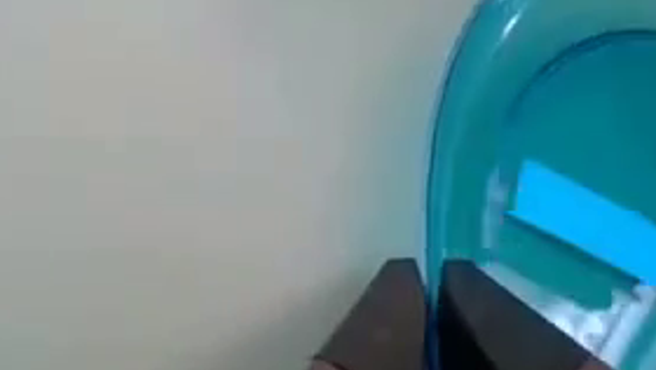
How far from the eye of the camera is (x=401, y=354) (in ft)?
0.248

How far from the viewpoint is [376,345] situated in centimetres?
7.7

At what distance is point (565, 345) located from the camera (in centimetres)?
7.7

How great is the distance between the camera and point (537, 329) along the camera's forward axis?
0.081 meters

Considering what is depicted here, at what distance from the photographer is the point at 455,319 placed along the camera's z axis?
0.087 m
